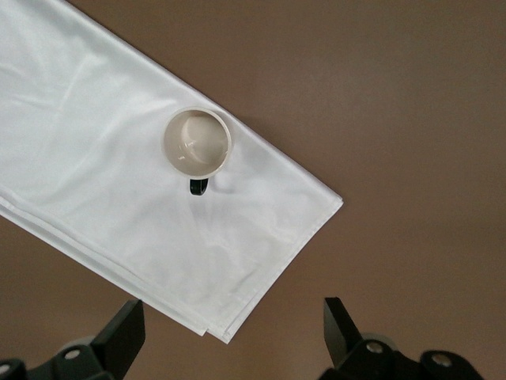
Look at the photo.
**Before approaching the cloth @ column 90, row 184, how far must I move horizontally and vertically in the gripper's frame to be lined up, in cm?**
26 cm left, then 3 cm up

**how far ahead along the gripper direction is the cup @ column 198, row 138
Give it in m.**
0.33 m

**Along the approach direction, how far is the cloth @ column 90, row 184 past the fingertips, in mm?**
352 mm

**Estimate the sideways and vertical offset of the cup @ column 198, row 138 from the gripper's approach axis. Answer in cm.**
8 cm left, then 11 cm up

